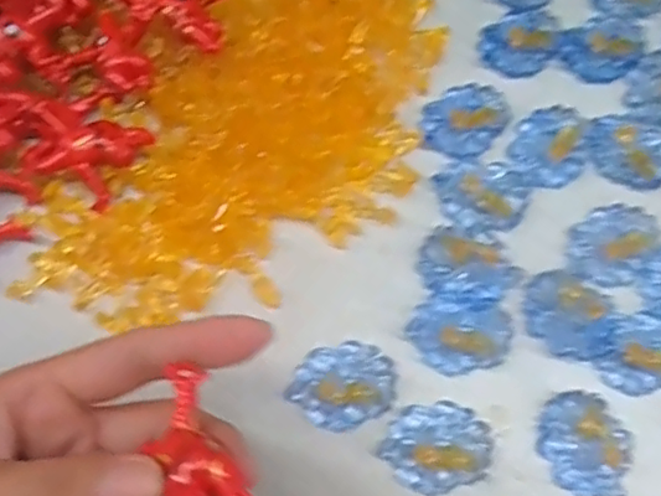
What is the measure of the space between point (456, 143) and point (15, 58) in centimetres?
17.5

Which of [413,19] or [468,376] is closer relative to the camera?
[468,376]

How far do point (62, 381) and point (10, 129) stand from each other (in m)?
0.12

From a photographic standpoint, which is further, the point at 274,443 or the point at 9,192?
the point at 9,192

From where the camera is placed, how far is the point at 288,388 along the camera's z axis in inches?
10.17

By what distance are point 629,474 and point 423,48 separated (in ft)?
0.61

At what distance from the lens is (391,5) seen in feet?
0.98

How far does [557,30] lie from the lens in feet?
0.99

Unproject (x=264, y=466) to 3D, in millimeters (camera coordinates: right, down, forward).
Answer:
(-23, 78, 252)

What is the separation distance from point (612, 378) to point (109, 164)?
0.680 ft

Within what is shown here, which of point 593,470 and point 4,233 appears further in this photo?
point 4,233

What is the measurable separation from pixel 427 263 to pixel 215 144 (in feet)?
0.30

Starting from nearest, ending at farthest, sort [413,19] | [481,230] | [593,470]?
[593,470] < [481,230] < [413,19]

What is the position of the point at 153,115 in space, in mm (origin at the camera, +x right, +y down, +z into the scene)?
(-72, -54, 291)

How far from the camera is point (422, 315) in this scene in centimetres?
26.3

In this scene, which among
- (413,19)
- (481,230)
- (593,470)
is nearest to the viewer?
(593,470)

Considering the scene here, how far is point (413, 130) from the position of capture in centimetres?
29.0

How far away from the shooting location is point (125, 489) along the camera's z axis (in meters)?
0.18

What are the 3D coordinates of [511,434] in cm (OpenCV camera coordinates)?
(6.6, 6.8, 25.3)

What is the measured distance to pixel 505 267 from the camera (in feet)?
0.88

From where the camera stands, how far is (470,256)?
0.27 metres

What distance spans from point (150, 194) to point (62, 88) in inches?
2.47

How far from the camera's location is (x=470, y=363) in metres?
0.26
